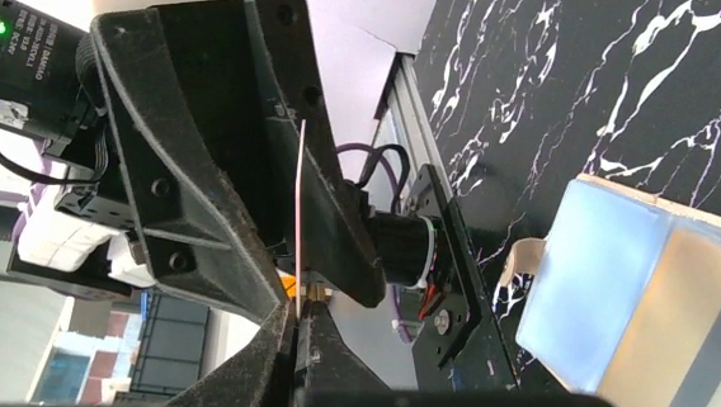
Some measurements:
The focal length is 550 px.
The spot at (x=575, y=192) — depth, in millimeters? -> 283 mm
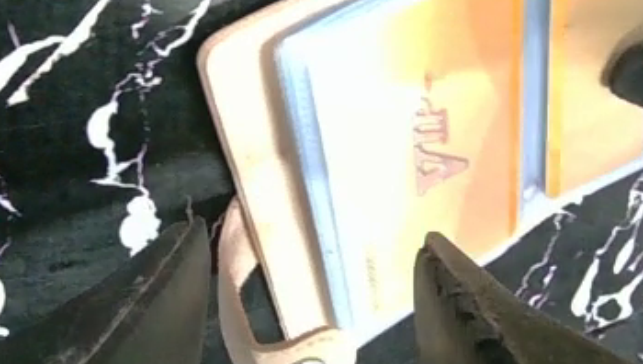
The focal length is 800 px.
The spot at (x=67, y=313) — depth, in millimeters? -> 99 mm
